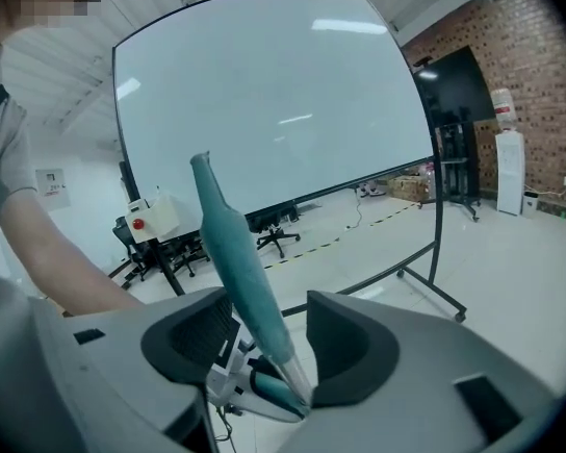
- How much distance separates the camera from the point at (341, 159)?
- 44.9 cm.
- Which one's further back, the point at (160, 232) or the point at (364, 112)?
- The point at (364, 112).
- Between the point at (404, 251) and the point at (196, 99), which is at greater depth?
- The point at (404, 251).
